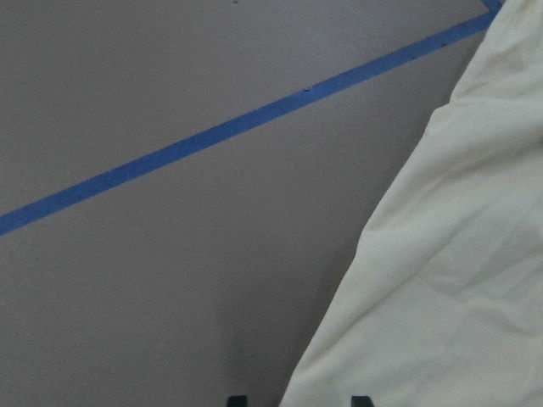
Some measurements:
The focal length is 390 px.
[request] How far away from the viewer does the spot at pixel x=245, y=206 sit?
[reply] 19.6 cm.
[request] Along the viewing direction, how far away is the spot at pixel x=528, y=89?
[reply] 21.7 cm.
[request] ok so the spot at pixel x=176, y=41 and the spot at pixel x=99, y=175, which one is further away from the camera in this shot
[reply] The spot at pixel x=176, y=41.
[request] With the spot at pixel x=380, y=217 as zero, what's the depth of the spot at pixel x=271, y=71?
[reply] 3.3 cm.
[request] Estimate the distance that separates the spot at pixel x=77, y=138 and the spot at pixel x=380, y=217.
[reply] 16.1 cm.
[request] Estimate depth: the spot at pixel x=77, y=138.
[reply] 20.8 cm.
